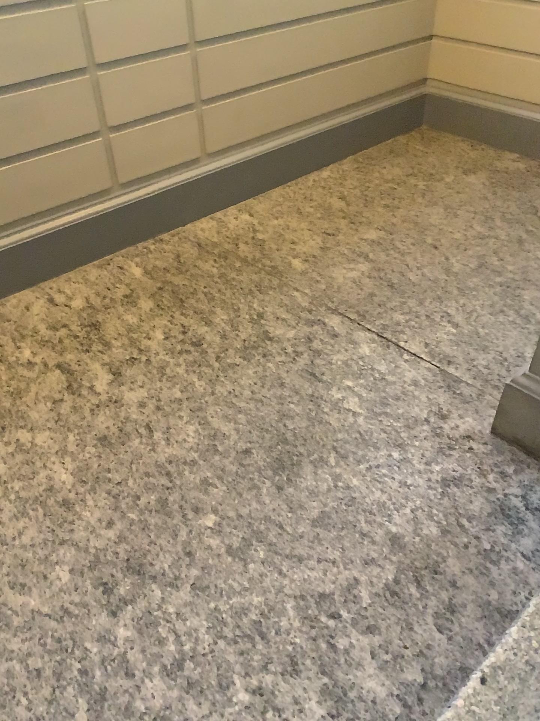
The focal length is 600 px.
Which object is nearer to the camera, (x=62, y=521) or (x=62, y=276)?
(x=62, y=521)

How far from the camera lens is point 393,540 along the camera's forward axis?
1907 millimetres

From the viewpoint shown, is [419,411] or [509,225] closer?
[419,411]

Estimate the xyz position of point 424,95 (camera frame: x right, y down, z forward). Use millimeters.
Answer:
(1222, -2012, 4684)

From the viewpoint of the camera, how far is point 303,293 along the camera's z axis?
305cm

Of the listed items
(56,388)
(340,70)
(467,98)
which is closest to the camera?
(56,388)

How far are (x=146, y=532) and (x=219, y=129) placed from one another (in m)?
2.51

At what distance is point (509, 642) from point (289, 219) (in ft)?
8.87

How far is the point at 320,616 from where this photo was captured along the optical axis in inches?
67.8

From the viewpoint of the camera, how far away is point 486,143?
4465 millimetres

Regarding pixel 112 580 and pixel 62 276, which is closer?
pixel 112 580

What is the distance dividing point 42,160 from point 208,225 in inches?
41.0

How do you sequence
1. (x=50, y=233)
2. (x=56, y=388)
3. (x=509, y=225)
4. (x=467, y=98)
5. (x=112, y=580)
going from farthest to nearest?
(x=467, y=98)
(x=509, y=225)
(x=50, y=233)
(x=56, y=388)
(x=112, y=580)

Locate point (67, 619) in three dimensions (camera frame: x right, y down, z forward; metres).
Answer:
(-0.58, 0.77, 1.74)

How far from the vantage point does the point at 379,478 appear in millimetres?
2105

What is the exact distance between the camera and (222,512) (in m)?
2.01

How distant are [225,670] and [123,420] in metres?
1.06

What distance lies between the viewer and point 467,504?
200 cm

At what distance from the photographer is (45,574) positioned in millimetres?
1849

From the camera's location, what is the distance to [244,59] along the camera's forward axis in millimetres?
3477

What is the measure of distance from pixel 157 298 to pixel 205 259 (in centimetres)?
44

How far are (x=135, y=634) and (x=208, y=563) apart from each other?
29 cm

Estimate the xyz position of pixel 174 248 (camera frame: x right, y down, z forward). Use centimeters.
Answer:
(-54, -60, 342)
